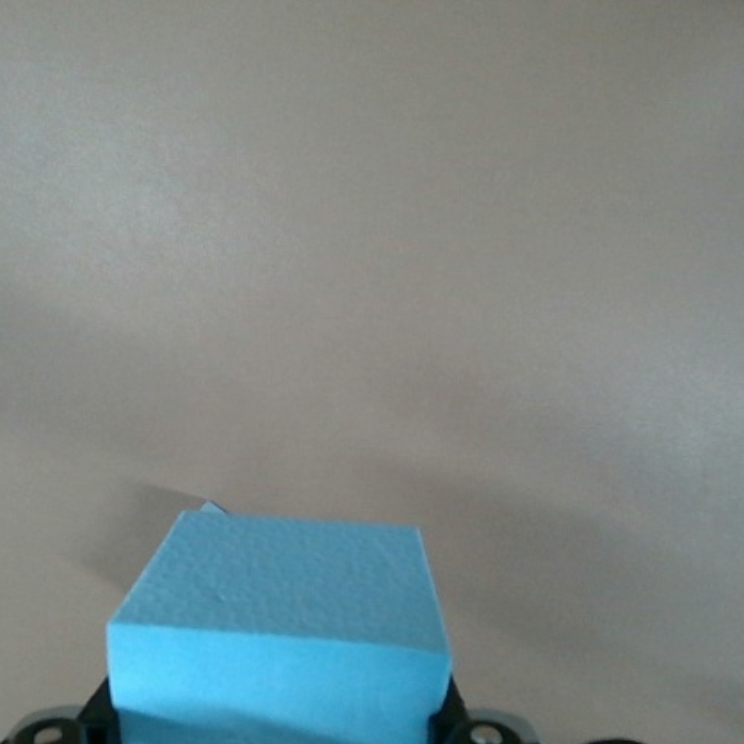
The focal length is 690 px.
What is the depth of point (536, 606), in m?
0.399
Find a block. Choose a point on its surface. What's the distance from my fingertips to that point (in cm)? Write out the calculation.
Where the fingertips would meet: at (284, 695), depth ≈ 16.4 cm
Block: at (280, 666), depth ≈ 11.5 cm
Ahead = object depth − fingertip depth = 11.5 − 16.4 = -4.9 cm
Right of the fingertips ≈ 0.2 cm
Down from the fingertips ≈ -2.4 cm
Total distance = √(ahead² + right² + down²) = √((-4.9)² + 0.2² + (-2.4)²) = 5.5 cm
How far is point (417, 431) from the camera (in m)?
0.381
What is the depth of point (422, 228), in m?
0.361
